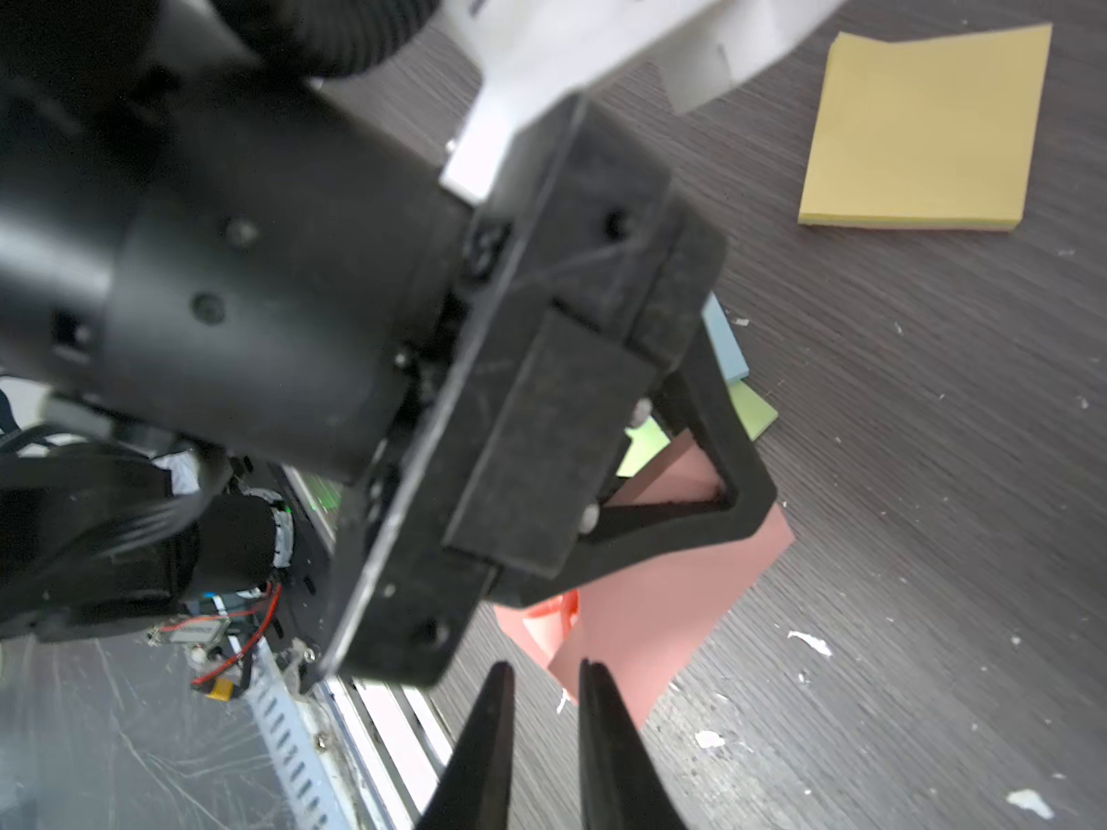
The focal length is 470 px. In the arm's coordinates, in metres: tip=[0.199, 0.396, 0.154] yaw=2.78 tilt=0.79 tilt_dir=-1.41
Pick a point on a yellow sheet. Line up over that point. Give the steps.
Yellow sheet: at (928, 108)
Where the gripper would land: (609, 650)
Error right in the picture ≈ 0.107 m
Error up in the picture ≈ 0.185 m
Picture right, in the arm's axes = (cos(yaw), sin(yaw)) = (cos(2.78), sin(2.78)) = (-0.935, 0.354)
Picture up, in the arm's axes = (-sin(yaw), cos(yaw)) = (-0.354, -0.935)
Move = error right × picture right + error up × picture up = 0.107 × (-0.935, 0.354) + 0.185 × (-0.354, -0.935) = (-0.166, -0.135) m
Goal = tip + move = (0.199, 0.396) + (-0.166, -0.135) = (0.033, 0.261) m
Length of the move = √((-0.166)² + (-0.135)²) = 0.214 m
Lined up before moving (within 0.02 m)? 0.214 ≥ 0.02, so no
